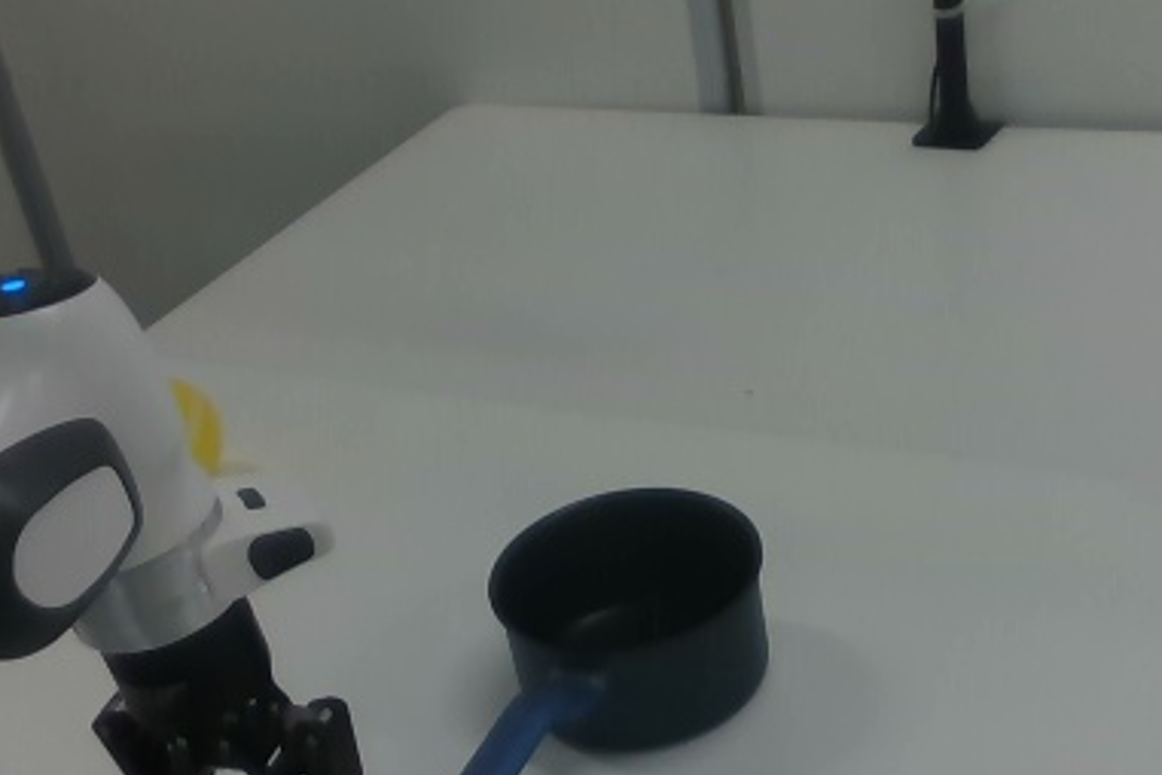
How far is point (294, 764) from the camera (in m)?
0.966
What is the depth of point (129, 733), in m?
0.975
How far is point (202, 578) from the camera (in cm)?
87.6
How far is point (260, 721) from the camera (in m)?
0.934
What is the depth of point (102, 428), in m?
0.807
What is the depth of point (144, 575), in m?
0.856
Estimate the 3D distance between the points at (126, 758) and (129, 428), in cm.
23.5
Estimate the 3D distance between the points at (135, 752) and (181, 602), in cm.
14.8
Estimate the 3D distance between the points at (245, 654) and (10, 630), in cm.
16.8
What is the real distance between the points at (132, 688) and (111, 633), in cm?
4.4
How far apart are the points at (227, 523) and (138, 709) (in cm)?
10.9
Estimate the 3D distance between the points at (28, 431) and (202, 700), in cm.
18.5
